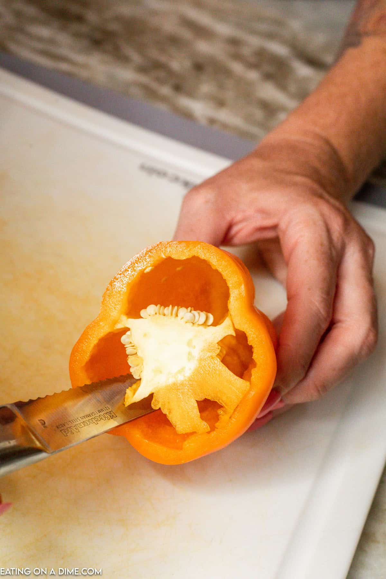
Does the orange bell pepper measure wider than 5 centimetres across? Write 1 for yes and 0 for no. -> 1
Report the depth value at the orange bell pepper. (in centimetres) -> 32.3 centimetres
